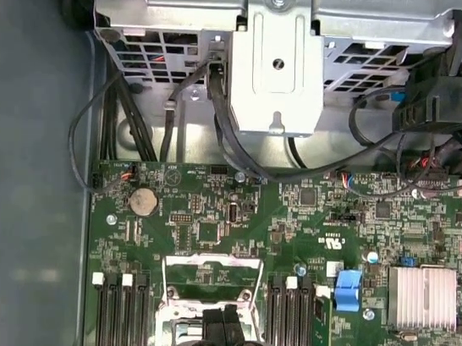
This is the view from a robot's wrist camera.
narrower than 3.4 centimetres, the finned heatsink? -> Nope
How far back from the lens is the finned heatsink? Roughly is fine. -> Around 24 centimetres
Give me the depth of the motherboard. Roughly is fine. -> Around 25 centimetres
